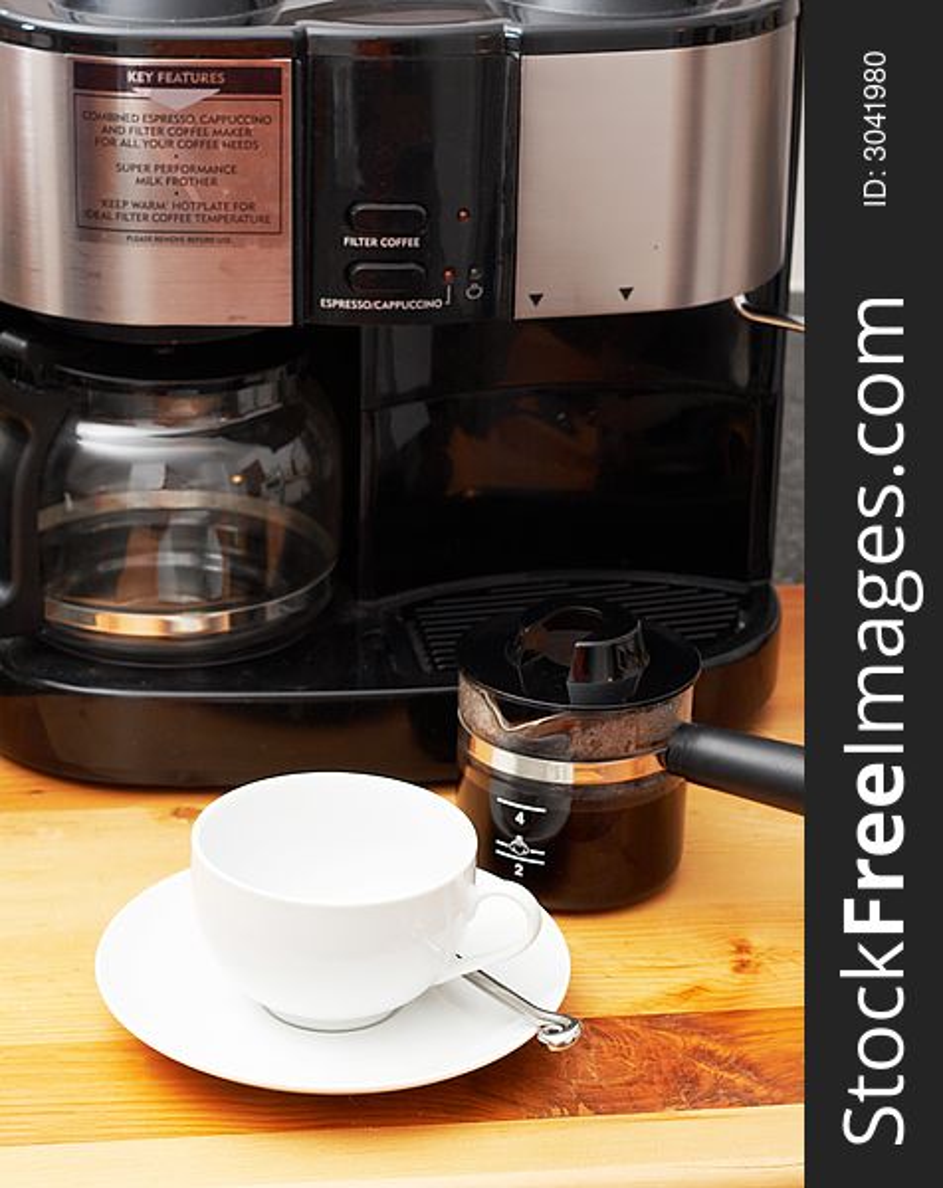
Query: Edge to edge, how wide is the white coffee cup? I need it in cm.
Result: 8
Query: What is the Euclidean distance between the metal spoon at (539, 1016) and the glass coffee pot with markings at (593, 753)? I need it in cm.
Result: 11
Query: farther from camera: the drip tray at (625, 591) or the glass coffee pot with markings at (593, 753)?
Result: drip tray
Query: What's the grasp width for the glass coffee pot with markings at (593, 753)? I need it in cm.
Result: 10
Query: What's the distance from my viewpoint to the black pot lid at (577, 658)? I need it in cm.
Result: 110
Query: What's the span of the white saucer along its longest direction? I need it in cm.
Result: 14
Query: How long is the white coffee cup in actual size? I need it in cm.
Result: 11
Query: What would a ruler say the drip tray at (625, 591) is, lengthwise? I need it in cm.
Result: 14
